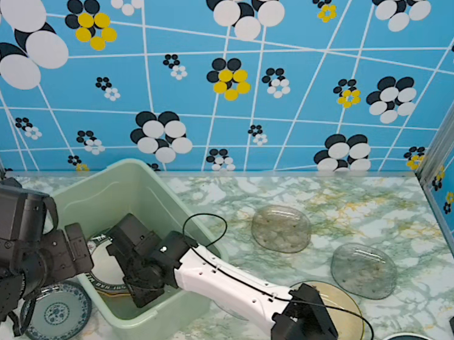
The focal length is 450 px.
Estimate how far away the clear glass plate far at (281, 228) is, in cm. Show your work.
Opposite edges: (250, 228), (312, 228)
Physical size: about 15.3 cm
Size in the image = 312 - 250 = 62 px
Distance = focal length * physical size / size in the image = 450 * 15.3 / 62 = 111.0 cm
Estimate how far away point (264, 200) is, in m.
1.176
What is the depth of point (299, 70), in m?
1.031
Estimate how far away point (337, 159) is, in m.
1.234
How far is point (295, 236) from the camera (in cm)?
109.8
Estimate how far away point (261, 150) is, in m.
1.213
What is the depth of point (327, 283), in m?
0.982
